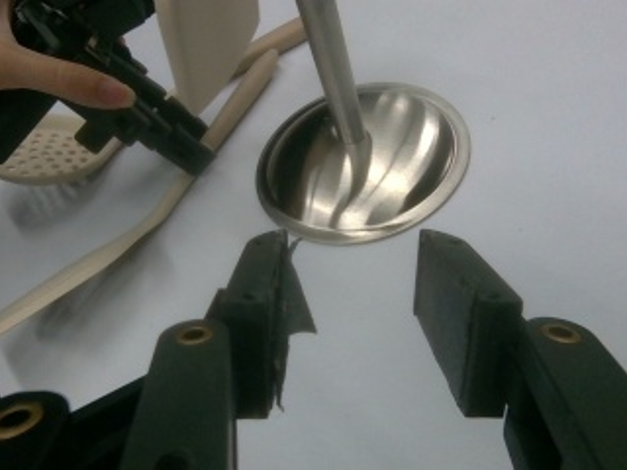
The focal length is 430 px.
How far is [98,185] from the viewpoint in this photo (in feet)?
1.16

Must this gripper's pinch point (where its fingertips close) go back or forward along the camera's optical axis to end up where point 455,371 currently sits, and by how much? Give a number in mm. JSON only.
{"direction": "back", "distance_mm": 34}

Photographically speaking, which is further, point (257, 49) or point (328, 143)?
point (257, 49)

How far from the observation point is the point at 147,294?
28.1cm

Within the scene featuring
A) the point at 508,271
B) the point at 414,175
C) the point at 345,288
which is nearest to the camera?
the point at 508,271

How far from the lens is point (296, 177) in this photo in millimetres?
296

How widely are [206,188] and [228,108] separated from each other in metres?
0.07

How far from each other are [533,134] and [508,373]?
0.24 m

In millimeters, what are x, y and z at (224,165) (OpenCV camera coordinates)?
(-69, -54, 331)

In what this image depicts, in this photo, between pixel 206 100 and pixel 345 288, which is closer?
pixel 345 288

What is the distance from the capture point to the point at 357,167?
28.5 cm

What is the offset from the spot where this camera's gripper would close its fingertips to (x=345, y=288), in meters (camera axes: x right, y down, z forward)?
(0.009, 0.024, 0.132)

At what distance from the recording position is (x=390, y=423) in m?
0.20

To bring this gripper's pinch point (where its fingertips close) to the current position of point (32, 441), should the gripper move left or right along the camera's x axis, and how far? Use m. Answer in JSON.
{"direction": "left", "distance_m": 0.044}

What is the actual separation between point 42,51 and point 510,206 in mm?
276

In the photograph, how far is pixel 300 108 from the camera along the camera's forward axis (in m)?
0.34

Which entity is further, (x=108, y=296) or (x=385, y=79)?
(x=385, y=79)

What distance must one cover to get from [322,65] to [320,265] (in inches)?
4.50

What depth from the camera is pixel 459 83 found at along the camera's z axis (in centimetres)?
31.0

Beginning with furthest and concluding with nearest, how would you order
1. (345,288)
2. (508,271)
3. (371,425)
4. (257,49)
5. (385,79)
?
(257,49), (385,79), (345,288), (508,271), (371,425)

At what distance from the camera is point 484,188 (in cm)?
25.5

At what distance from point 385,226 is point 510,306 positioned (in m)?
0.19

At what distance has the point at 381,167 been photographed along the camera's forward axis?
0.28 m

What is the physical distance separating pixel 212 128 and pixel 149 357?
0.585 feet

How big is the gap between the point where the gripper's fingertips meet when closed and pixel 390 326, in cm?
12.4

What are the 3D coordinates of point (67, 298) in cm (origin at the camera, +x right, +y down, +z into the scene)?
(-17.2, 4.5, 29.7)

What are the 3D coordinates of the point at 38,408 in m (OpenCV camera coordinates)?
(-0.037, 0.024, 0.057)
